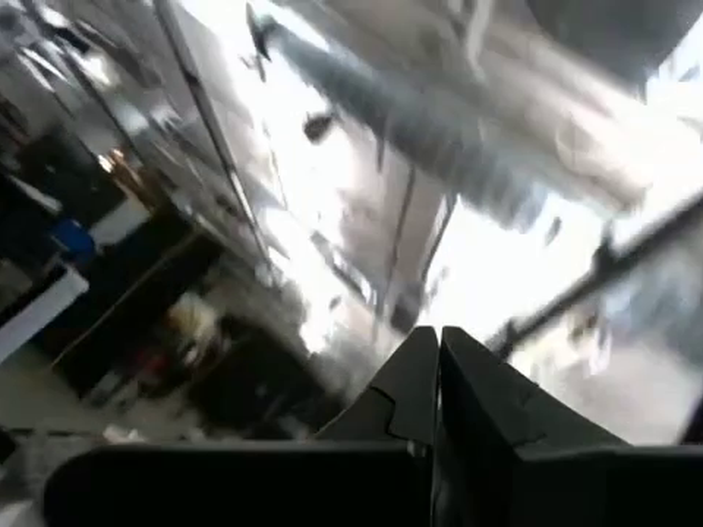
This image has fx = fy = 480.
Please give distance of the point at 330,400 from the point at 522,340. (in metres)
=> Looks like 1.647 m.
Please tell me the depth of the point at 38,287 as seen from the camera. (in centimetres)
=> 229.8 cm.
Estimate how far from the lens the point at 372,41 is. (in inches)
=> It's about 95.2 in away.
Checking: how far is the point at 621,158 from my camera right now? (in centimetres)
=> 187.7 cm, roughly.
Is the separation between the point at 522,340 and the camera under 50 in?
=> no
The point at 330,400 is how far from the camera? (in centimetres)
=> Roughly 382.9 cm from the viewpoint.
